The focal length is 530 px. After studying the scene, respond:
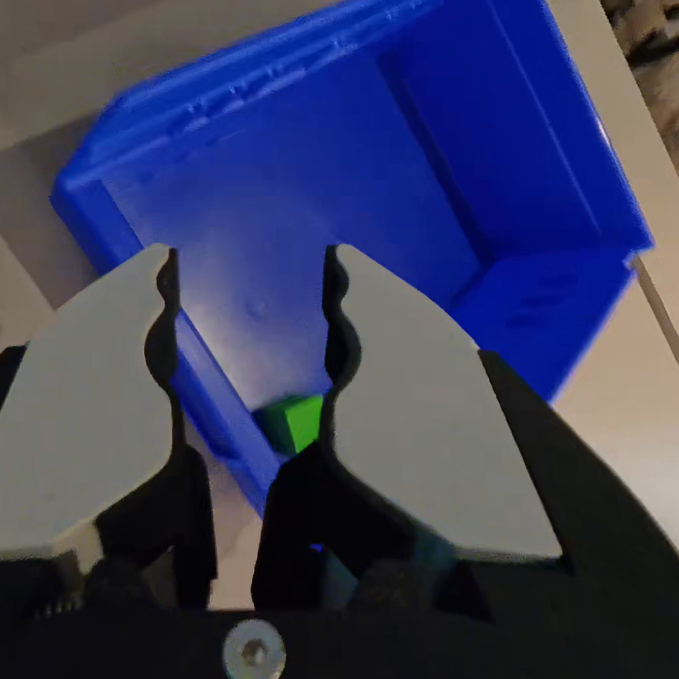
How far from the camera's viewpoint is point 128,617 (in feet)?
0.173

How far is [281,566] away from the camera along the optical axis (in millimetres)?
250

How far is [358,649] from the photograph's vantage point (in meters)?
0.055

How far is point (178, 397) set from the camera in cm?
24.4

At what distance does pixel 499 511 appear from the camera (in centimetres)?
7.4

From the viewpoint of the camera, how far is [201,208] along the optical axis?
0.918 ft

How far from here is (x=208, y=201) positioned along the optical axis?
28.3cm

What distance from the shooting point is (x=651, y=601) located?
0.068 meters

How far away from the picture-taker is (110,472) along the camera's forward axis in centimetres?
6.9
